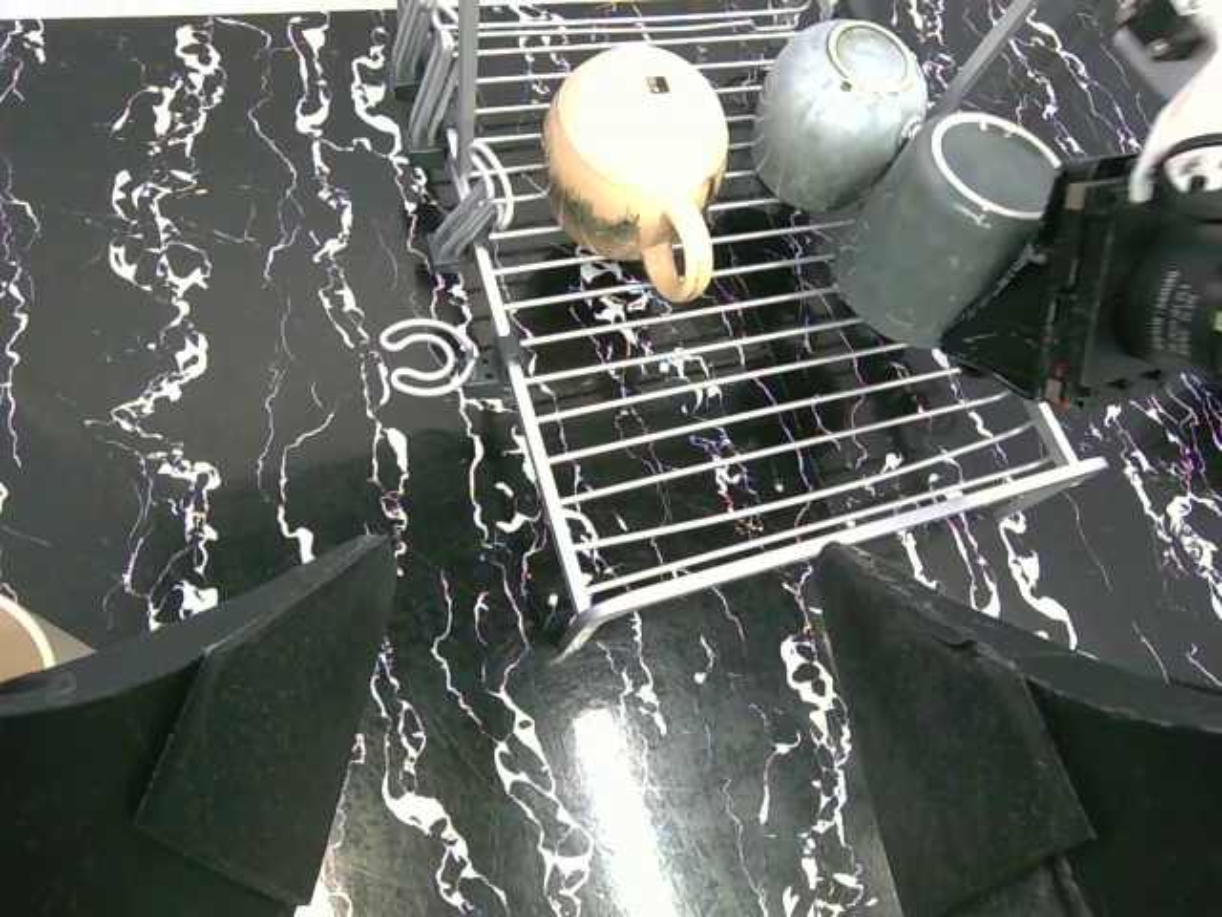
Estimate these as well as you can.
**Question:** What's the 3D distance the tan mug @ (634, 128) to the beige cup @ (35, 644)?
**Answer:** 327 mm

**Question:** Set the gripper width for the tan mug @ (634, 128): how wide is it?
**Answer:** 92 mm

